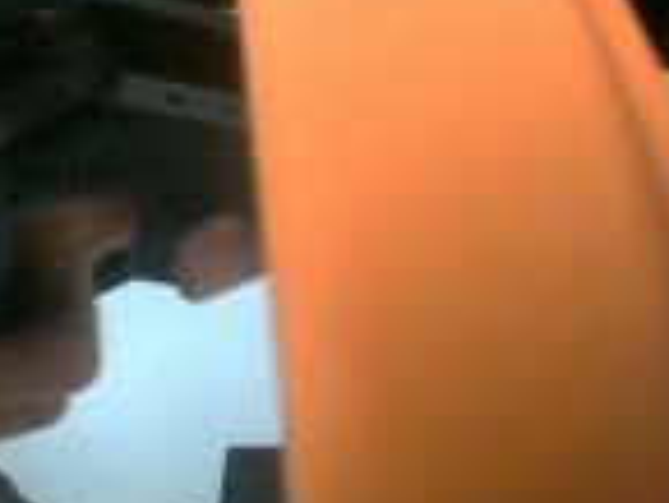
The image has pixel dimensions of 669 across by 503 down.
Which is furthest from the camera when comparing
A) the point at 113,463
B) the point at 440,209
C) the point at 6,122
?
the point at 113,463

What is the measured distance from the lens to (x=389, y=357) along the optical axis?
4.4cm

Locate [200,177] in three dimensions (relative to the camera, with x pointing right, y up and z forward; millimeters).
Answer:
(-26, 14, 192)

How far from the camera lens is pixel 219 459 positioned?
433 millimetres

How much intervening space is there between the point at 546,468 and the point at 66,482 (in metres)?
0.43

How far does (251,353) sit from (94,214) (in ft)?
1.02

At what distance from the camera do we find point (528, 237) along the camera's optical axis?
4.6 centimetres

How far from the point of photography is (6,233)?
0.565 ft

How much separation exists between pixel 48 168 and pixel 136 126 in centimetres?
1.9

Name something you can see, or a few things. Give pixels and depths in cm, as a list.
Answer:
- case [495,320]: 4.5 cm

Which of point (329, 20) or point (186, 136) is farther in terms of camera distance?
point (186, 136)

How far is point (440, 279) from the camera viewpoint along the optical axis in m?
0.04

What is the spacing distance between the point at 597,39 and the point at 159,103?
14.3 cm

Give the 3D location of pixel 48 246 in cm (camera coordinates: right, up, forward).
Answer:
(-5.5, 0.1, 19.0)

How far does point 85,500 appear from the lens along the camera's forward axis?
1.401 ft

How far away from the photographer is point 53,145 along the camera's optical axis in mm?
173

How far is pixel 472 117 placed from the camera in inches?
1.87

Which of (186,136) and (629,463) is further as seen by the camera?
(186,136)
